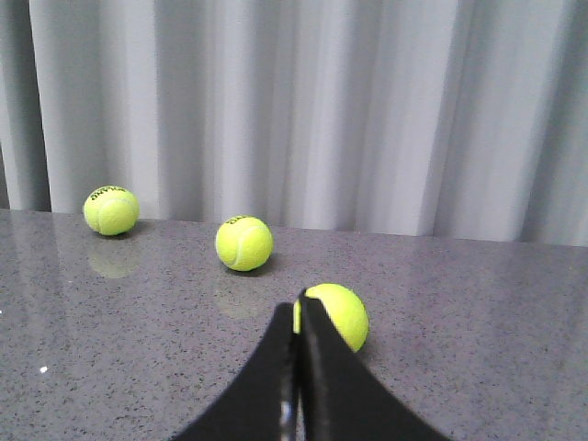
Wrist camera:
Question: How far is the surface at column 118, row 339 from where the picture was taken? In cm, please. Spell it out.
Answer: forty-one centimetres

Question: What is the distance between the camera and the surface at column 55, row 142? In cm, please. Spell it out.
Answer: sixty-five centimetres

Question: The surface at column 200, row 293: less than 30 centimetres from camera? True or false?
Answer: false

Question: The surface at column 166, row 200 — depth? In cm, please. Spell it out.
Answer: sixty-eight centimetres

